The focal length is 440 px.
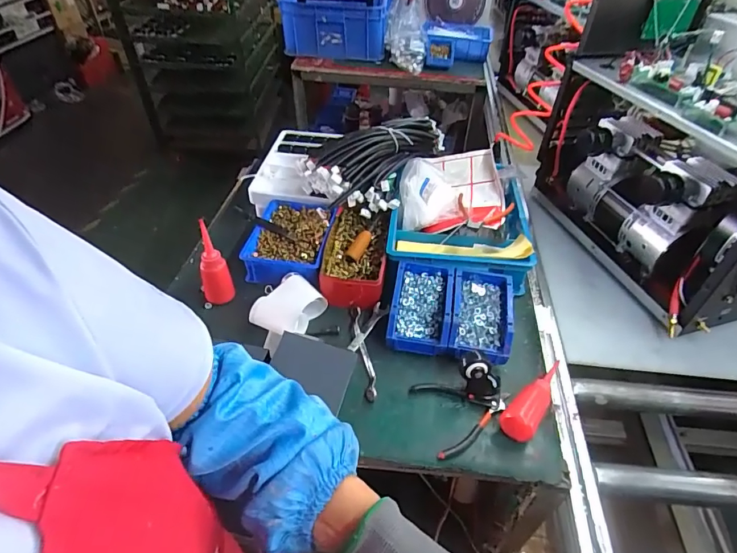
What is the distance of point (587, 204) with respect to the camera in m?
0.996

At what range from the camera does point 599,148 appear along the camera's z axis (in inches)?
35.63

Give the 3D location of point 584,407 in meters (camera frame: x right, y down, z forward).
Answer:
(0.519, 0.314, 1.017)

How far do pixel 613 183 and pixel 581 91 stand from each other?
228 mm

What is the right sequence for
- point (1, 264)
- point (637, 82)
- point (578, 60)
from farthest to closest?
1. point (578, 60)
2. point (637, 82)
3. point (1, 264)

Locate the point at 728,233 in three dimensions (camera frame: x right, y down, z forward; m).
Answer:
(0.623, -0.074, 0.718)

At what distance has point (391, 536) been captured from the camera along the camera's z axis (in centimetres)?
30.1

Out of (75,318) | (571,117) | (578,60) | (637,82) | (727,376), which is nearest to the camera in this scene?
(75,318)

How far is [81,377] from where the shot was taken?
7.83 inches

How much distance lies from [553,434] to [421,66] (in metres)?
1.718

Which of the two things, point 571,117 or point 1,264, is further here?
point 571,117

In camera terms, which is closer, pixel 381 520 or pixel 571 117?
pixel 381 520

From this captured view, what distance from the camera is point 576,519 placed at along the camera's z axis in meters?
0.584

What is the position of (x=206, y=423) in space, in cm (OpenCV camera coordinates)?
(-12.0, 11.0, 33.5)

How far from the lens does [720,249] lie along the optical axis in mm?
723

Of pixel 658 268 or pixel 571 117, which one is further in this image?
pixel 571 117

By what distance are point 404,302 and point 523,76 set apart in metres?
1.245

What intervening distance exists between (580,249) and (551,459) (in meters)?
0.568

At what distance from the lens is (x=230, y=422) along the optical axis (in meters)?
0.340

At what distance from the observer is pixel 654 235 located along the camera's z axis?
838mm

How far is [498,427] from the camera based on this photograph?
65.6 centimetres

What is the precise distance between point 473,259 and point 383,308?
0.673 feet

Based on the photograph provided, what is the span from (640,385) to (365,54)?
179.6 cm
